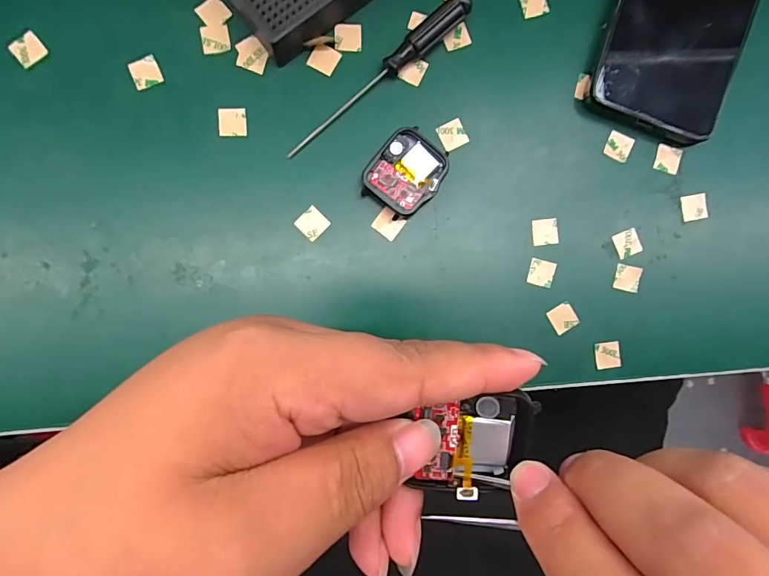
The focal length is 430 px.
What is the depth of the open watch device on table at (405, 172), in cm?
24.6
